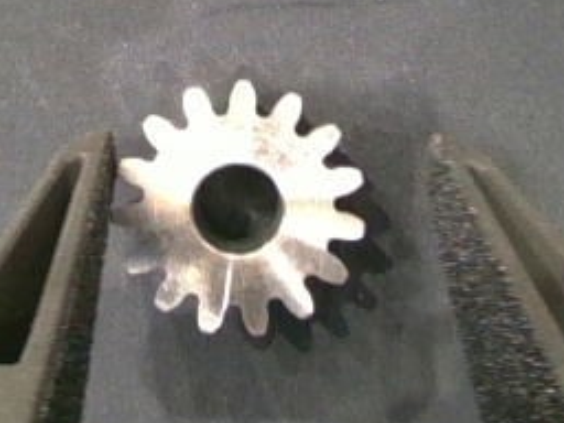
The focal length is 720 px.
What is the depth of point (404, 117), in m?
0.14
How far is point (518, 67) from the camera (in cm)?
13.8
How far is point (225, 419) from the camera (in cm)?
14.4
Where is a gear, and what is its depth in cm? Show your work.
Location: (236, 219)
Opposite edges: (233, 305), (251, 87)
Size in the image = sqrt((251 - 233)^2 + (305 - 87)^2) = 219 px
Physical size: about 3.6 cm
Depth = focal length * physical size / size in the image = 720 * 3.6 / 219 = 11.8 cm
